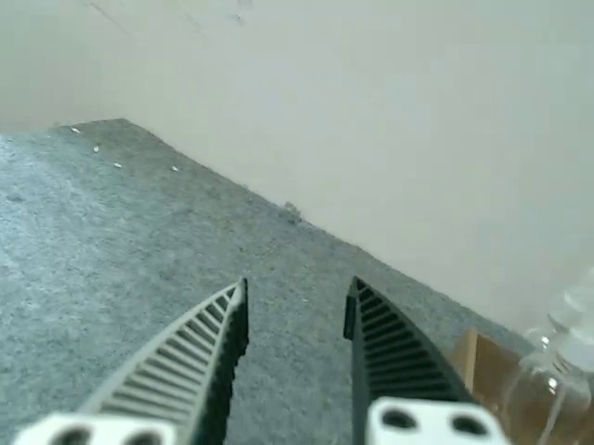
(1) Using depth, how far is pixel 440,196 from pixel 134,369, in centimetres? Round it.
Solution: 49 centimetres
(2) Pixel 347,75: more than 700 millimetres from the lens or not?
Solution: no
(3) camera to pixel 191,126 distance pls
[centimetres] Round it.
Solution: 64 centimetres
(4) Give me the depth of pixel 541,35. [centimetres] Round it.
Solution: 41 centimetres
